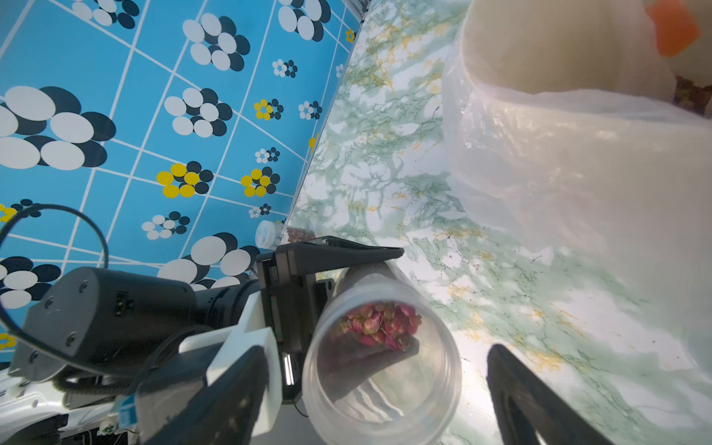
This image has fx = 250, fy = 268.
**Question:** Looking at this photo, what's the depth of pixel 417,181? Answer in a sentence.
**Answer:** The estimated depth of pixel 417,181 from the camera is 443 millimeters.

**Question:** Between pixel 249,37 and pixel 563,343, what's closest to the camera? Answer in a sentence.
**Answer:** Of pixel 249,37 and pixel 563,343, the camera is closer to pixel 563,343.

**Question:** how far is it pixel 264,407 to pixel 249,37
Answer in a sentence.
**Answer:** A straight line from pixel 264,407 to pixel 249,37 would be 669 millimeters long.

